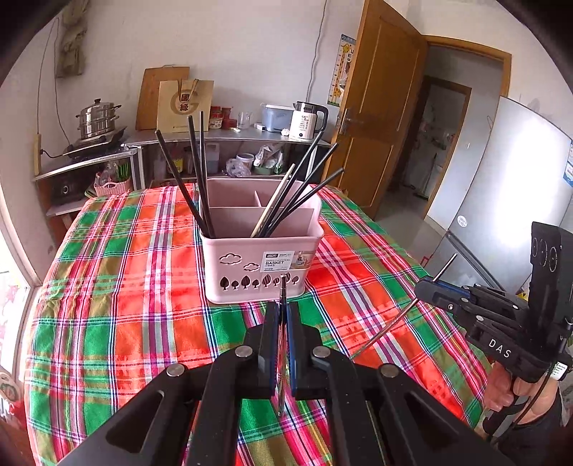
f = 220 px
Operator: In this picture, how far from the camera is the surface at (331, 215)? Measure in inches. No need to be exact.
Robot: 22 inches
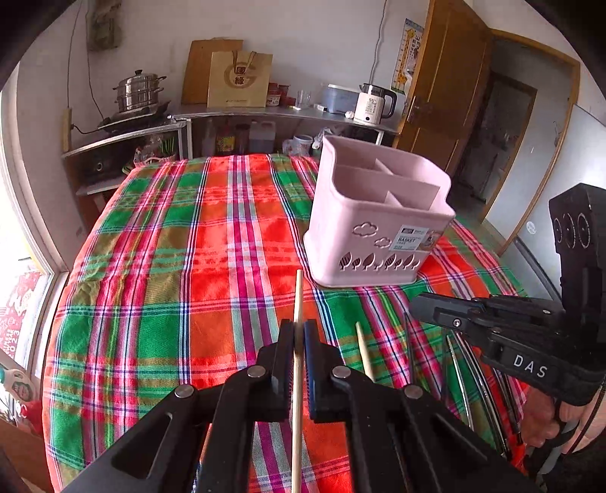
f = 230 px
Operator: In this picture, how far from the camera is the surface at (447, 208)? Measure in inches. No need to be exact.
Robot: 9 inches
